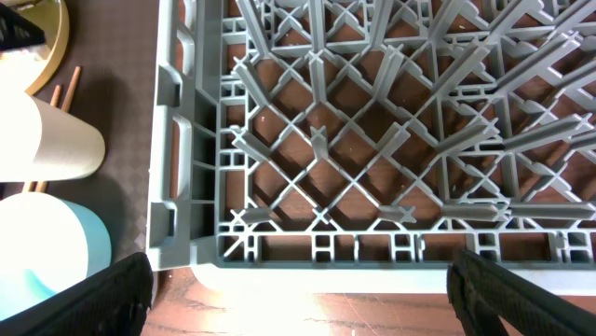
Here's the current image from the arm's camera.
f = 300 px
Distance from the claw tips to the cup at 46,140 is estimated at 9.7 inches.
